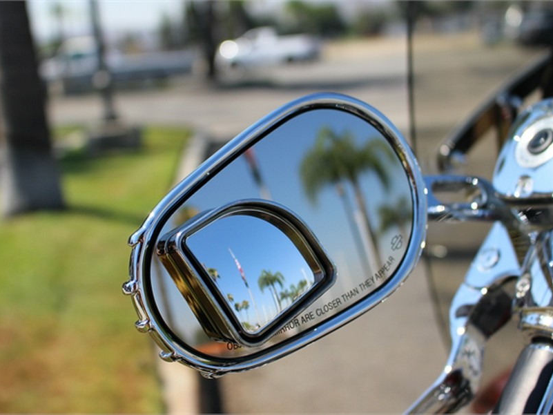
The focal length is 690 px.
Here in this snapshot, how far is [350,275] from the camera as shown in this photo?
1049 millimetres

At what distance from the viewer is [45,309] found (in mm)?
4451

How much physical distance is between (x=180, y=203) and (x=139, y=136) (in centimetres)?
1019

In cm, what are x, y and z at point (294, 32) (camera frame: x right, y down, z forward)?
(106, -1033, 4096)

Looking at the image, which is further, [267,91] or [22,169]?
[267,91]

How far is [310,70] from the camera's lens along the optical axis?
2786cm

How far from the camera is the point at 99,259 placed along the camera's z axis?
17.4 ft

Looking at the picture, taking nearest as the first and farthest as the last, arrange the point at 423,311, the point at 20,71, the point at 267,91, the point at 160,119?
the point at 423,311 → the point at 20,71 → the point at 160,119 → the point at 267,91

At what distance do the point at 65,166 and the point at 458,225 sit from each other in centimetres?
798

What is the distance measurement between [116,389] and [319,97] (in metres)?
2.81

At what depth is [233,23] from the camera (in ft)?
128

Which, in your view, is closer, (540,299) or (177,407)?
(540,299)

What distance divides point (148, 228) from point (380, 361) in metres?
3.30

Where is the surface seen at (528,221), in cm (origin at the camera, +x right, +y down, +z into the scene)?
(43, 2, 118)

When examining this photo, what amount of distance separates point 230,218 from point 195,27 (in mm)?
26549

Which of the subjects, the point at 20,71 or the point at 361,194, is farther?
the point at 20,71

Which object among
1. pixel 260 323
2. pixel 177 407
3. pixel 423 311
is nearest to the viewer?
pixel 260 323

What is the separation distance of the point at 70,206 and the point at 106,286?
2.30 metres

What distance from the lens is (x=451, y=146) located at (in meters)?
2.03

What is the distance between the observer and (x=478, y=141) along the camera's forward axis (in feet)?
7.02

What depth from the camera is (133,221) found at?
20.6ft

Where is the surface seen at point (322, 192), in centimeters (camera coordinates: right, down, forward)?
(7, -2, 111)

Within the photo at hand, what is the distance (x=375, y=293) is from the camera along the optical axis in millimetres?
1070
